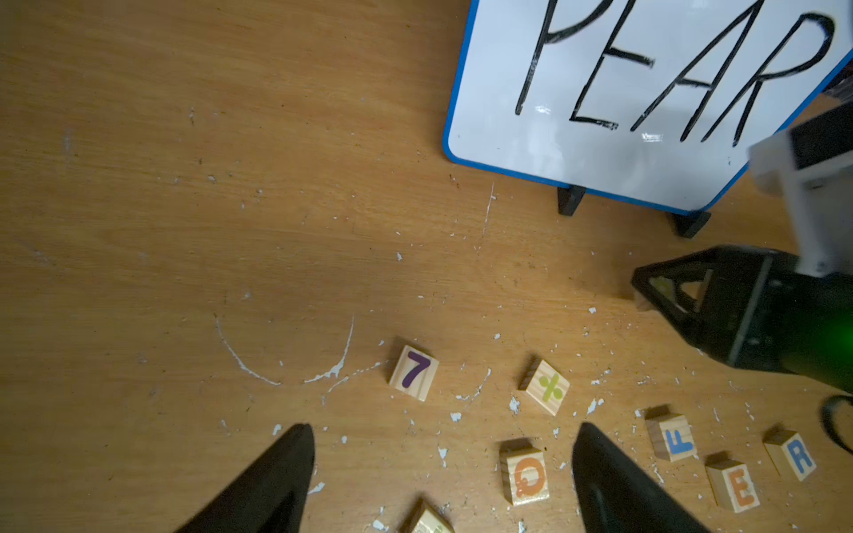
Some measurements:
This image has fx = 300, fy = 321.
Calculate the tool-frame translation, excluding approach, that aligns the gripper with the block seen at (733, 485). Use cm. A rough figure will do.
Right by 26 cm, down by 18 cm
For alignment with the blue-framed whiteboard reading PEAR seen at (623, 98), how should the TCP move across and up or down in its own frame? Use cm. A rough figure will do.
Right by 16 cm, up by 9 cm
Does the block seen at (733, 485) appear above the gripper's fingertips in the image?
No
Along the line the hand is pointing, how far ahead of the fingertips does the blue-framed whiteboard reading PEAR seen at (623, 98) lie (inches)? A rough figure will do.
9 in
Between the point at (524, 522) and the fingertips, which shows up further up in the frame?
The fingertips
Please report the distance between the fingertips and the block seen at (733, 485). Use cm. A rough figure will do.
33 cm
